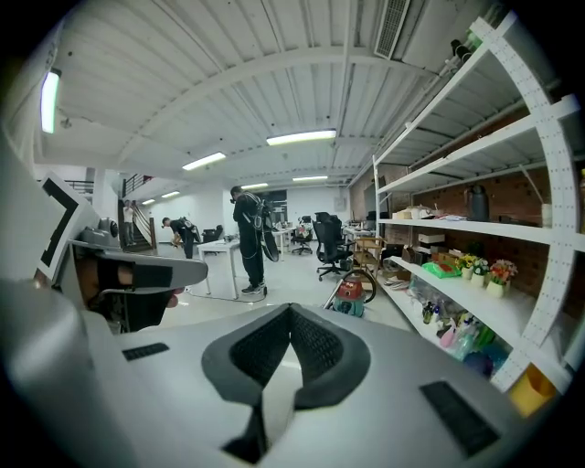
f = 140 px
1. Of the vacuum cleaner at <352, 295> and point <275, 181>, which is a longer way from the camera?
point <275, 181>
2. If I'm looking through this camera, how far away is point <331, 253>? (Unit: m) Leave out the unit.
2.19
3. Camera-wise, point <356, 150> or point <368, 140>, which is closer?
point <368, 140>
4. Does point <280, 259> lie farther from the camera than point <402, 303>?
Yes
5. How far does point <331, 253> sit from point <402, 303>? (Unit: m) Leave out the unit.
1.26
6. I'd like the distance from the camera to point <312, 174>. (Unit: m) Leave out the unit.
4.70
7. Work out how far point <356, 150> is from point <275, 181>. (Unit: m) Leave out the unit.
3.00
